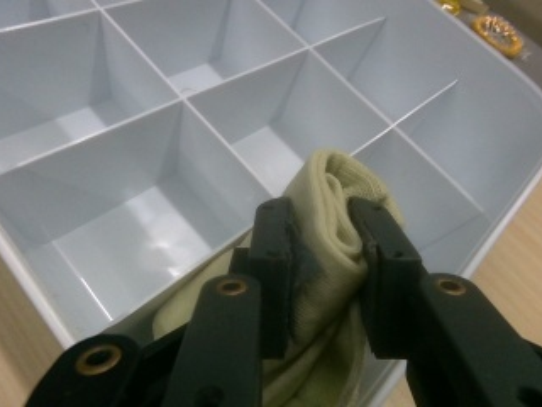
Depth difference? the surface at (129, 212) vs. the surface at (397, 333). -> Around 11.2 centimeters.
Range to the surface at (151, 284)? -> Around 17.1 centimeters.
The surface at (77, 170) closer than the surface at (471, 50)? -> Yep.
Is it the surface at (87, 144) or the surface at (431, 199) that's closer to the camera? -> The surface at (87, 144).
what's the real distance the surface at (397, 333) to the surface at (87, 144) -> Around 12.4 centimeters.
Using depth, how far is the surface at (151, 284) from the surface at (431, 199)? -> Around 14.2 centimeters.
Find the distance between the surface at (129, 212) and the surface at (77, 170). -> Around 4.4 centimeters.
